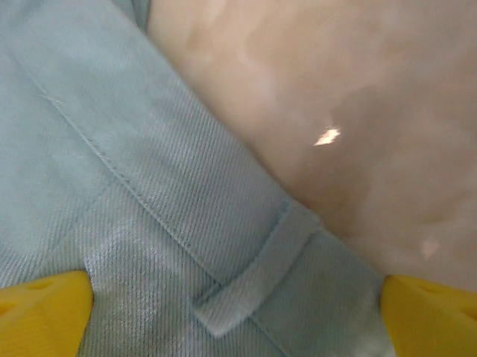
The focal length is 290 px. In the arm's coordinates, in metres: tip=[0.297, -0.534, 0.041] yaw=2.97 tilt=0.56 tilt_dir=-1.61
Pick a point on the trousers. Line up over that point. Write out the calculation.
Trousers: at (149, 186)
Going straight down, the gripper lands at: (236, 284)
Error right in the image ≈ -0.030 m
Error up in the image ≈ 0.032 m
Image right, in the arm's axes = (cos(yaw), sin(yaw)) = (cos(2.97), sin(2.97)) = (-0.985, 0.171)
Image up, in the arm's axes = (-sin(yaw), cos(yaw)) = (-0.171, -0.985)
Move = error right * image right + error up * image up = -0.030 * (-0.985, 0.171) + 0.032 * (-0.171, -0.985) = (0.024, -0.037) m
Target = tip + move = (0.297, -0.534) + (0.024, -0.037) = (0.321, -0.571) m
Distance to move = sqrt(0.024^2 + (-0.037)^2) = 0.044 m
Lined up before moving (within 0.02 m)? 0.044 >= 0.02, so no
